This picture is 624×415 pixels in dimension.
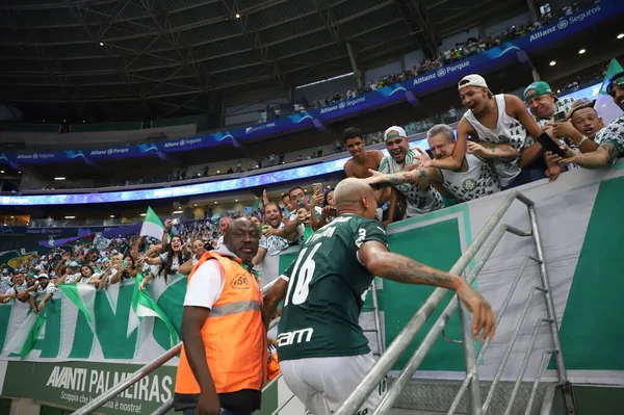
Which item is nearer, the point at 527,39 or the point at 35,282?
the point at 35,282

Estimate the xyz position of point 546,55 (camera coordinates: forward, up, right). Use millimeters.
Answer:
(18766, 7125, 11005)

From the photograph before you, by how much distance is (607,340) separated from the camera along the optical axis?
7.23 feet

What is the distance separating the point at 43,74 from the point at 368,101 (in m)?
23.0

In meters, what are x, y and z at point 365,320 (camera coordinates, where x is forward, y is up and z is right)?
(3.53, -1.00, 0.47)

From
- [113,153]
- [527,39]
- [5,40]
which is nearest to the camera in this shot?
[527,39]

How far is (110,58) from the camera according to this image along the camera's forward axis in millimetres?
27141

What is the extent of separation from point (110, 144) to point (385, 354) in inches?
1442

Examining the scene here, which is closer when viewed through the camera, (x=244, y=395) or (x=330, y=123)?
(x=244, y=395)

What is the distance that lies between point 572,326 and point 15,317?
9.94 m

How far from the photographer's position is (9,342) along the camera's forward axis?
7.84 m

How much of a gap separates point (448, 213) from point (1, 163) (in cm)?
3790

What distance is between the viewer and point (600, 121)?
3.10m

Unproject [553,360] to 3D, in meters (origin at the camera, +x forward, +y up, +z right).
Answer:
(2.35, -0.90, 1.42)

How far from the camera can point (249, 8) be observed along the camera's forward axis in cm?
2305

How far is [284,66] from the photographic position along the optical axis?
28.0 metres

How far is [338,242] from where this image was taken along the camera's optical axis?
189cm

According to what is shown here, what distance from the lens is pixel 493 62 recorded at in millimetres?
19172

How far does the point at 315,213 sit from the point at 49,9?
28.5 metres

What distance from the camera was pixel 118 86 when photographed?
30.6 metres

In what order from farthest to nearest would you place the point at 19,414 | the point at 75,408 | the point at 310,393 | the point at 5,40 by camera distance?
1. the point at 5,40
2. the point at 19,414
3. the point at 75,408
4. the point at 310,393

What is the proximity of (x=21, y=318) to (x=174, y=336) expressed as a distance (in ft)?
16.8

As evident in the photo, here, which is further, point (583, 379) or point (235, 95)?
point (235, 95)
